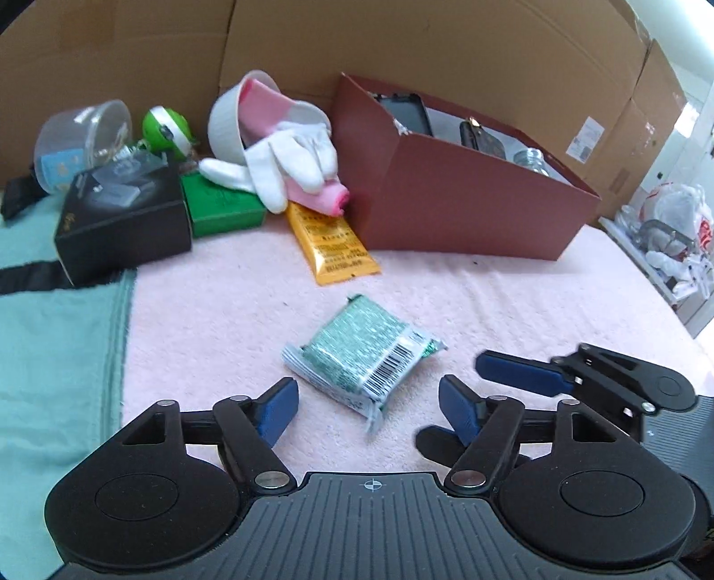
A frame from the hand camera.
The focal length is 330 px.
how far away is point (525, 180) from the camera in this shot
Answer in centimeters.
26 cm.
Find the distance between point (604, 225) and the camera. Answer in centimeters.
70 cm from the camera.
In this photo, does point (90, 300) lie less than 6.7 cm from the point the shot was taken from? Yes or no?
No
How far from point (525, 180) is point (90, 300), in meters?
Approximately 0.35 m.
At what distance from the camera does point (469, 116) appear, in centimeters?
The depth is 39 cm.
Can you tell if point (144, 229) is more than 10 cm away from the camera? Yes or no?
Yes
